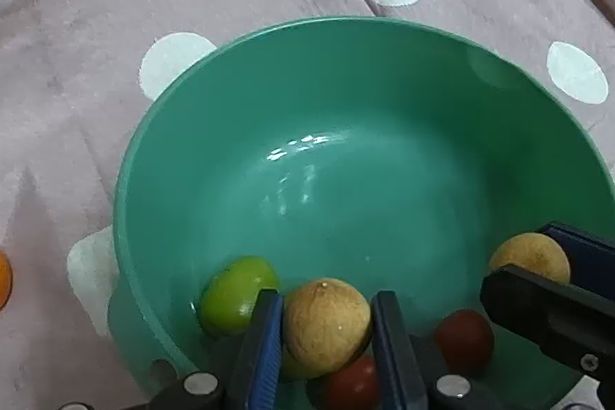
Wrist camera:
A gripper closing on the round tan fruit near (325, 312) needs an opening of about 2.2 cm.
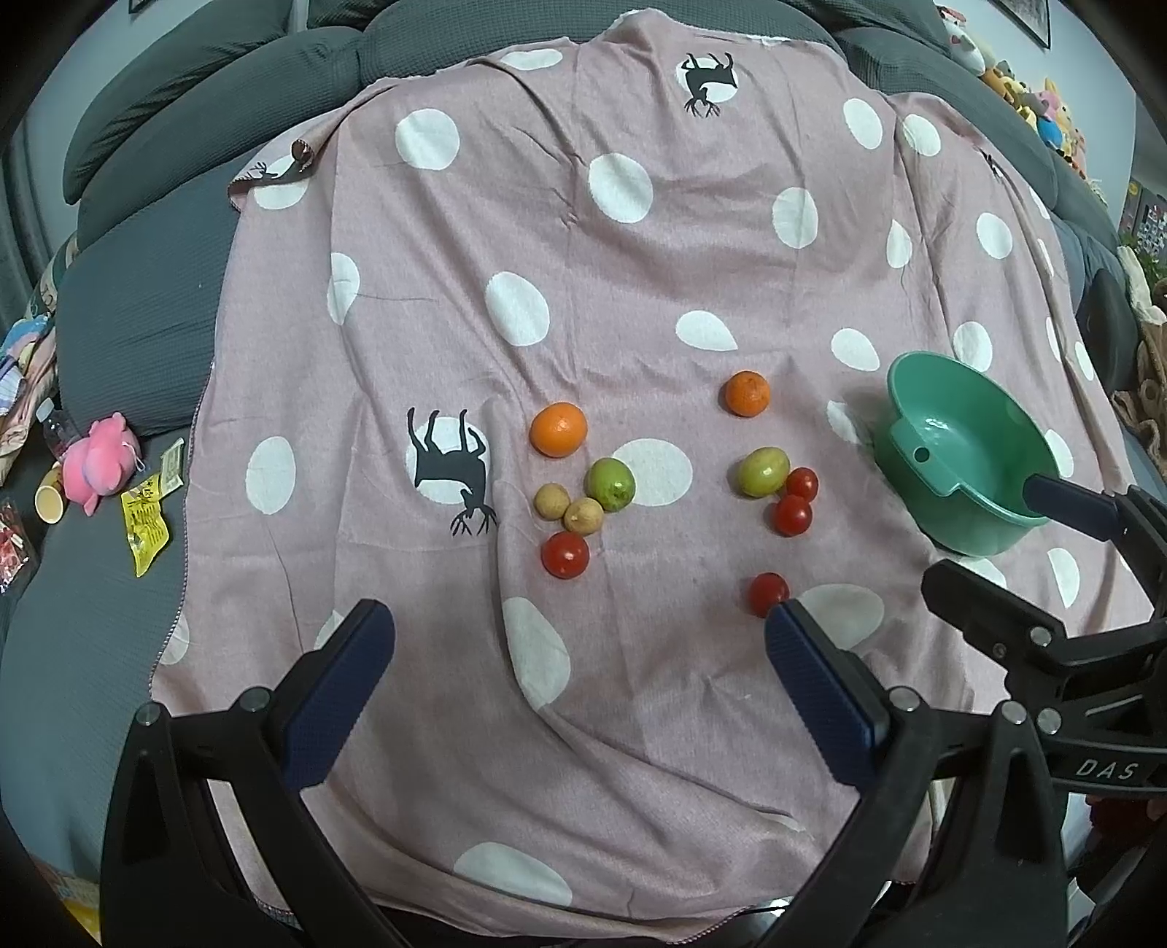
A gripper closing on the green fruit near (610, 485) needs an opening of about 3.7 cm.
